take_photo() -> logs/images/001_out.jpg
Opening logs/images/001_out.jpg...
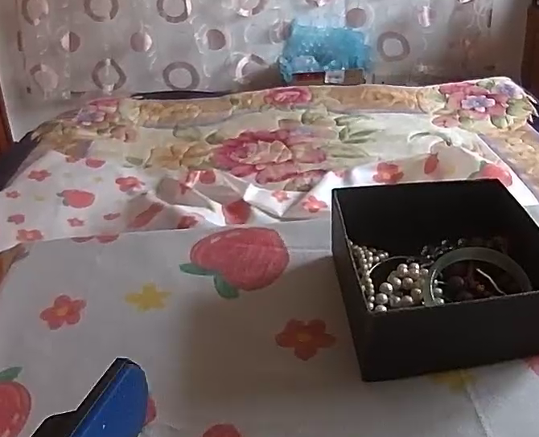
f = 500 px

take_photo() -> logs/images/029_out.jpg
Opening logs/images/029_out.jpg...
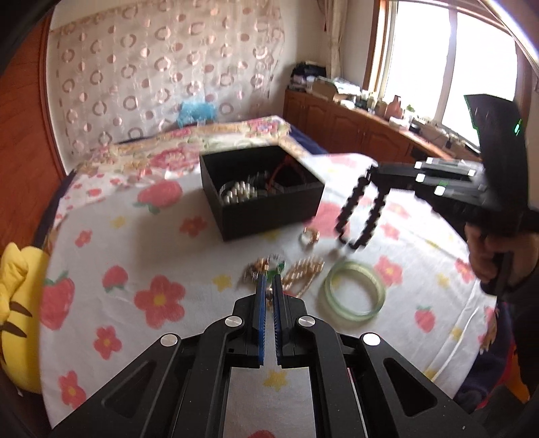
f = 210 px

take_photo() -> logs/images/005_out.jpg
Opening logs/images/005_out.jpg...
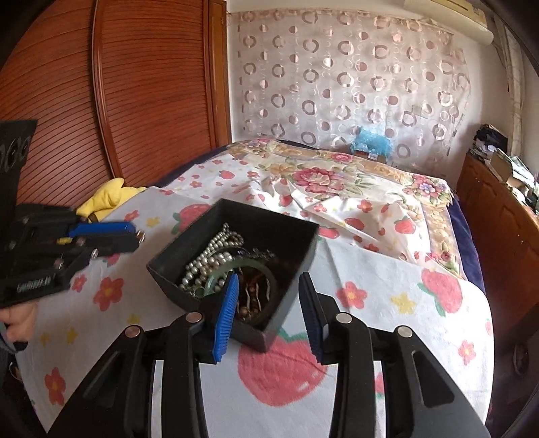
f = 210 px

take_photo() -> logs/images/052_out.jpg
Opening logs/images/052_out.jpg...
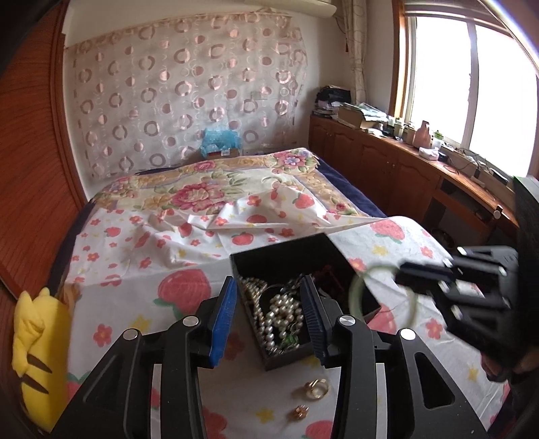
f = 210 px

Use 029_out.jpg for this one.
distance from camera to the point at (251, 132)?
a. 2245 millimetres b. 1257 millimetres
b

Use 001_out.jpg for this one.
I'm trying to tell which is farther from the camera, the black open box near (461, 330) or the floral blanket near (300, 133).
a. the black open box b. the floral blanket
b

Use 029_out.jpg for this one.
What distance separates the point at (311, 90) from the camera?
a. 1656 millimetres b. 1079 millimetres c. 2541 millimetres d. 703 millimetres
a

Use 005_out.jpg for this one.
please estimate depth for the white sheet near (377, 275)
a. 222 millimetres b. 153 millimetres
a

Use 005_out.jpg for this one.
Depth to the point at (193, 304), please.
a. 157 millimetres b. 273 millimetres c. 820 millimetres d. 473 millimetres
a

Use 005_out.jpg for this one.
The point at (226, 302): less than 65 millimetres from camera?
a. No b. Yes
a

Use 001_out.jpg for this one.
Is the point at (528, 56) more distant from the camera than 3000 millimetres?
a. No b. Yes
a

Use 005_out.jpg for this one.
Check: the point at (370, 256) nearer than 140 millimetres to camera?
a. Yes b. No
b

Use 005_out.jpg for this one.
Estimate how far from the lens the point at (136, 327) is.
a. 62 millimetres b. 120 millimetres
a

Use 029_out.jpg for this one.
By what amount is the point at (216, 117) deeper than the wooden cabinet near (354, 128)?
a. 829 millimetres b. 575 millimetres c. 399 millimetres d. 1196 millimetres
c

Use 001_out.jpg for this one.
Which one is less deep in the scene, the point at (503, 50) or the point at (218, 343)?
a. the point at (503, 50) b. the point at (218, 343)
b

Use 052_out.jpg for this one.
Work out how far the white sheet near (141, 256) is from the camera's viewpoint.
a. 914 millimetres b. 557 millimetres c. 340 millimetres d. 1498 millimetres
b

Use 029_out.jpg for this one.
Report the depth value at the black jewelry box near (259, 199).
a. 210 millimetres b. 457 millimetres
a

